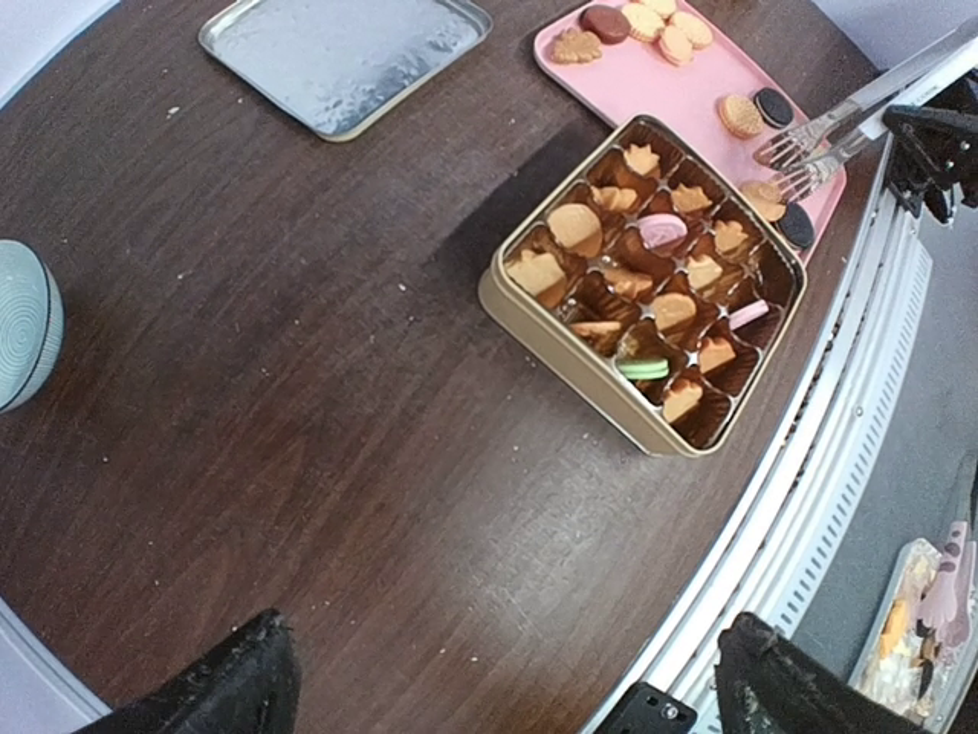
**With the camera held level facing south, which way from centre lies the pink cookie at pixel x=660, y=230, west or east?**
west

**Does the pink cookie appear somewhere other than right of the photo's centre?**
no

